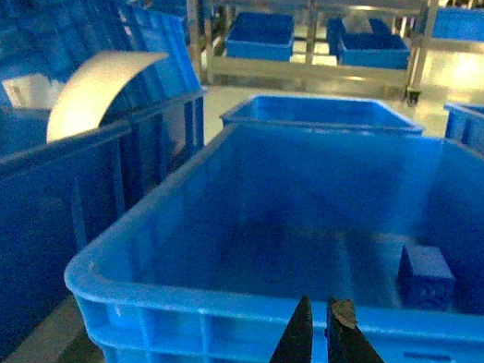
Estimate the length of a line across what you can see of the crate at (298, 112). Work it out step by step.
Actual size ~ 31.7 cm
Edge pixels: (231, 109), (405, 117)
Size in pixels = sqrt((405 - 231)**2 + (117 - 109)**2) = 174 px
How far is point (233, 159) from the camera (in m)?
0.50
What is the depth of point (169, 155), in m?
0.74
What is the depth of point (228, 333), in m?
0.16
